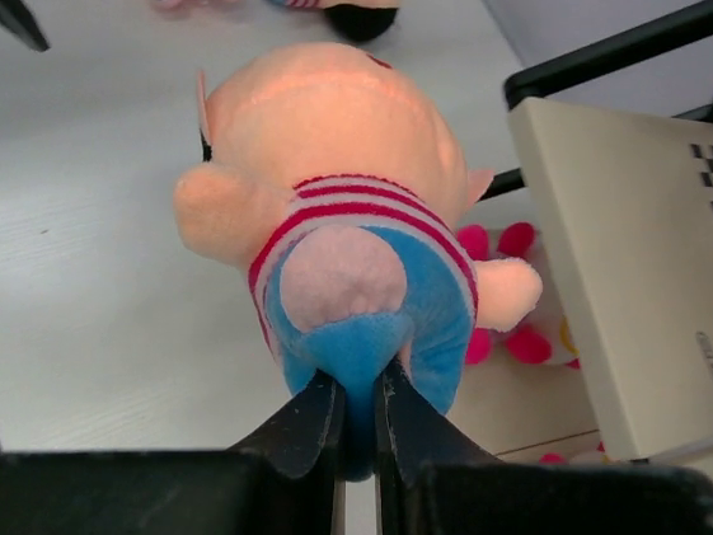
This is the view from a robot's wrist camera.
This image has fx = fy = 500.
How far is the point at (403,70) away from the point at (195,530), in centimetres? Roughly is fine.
The distance is about 64cm.

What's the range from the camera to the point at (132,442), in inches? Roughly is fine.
Depth: 15in.

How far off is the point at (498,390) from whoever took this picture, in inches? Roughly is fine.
I'd say 19in.

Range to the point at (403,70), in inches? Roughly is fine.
Approximately 24in.

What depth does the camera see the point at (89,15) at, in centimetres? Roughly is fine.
Around 50cm.

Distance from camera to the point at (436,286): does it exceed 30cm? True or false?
False

